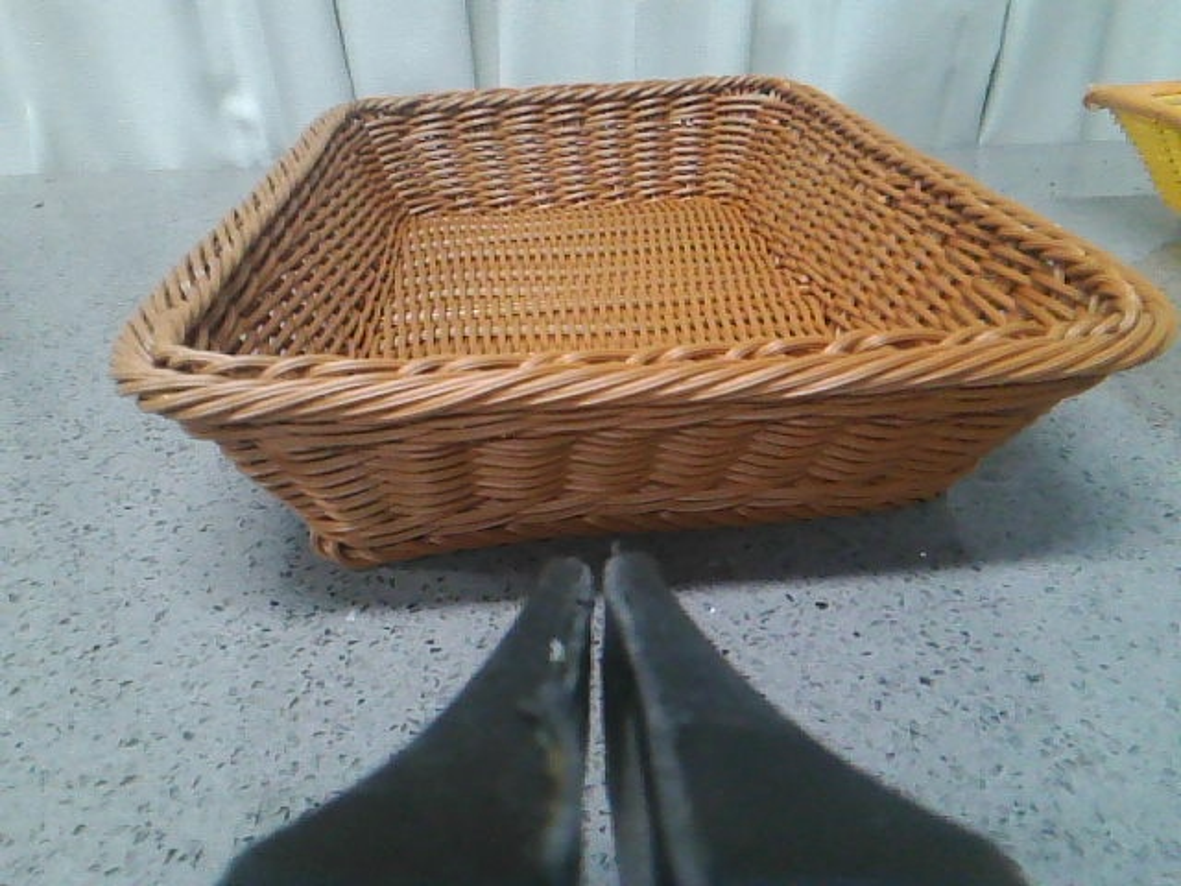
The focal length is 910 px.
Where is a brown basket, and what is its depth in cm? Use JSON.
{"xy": [506, 314], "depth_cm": 35.3}
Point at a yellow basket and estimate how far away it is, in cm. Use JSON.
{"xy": [1146, 109], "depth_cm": 42.1}
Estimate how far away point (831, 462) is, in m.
0.225
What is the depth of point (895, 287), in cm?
31.0
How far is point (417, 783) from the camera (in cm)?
6.3
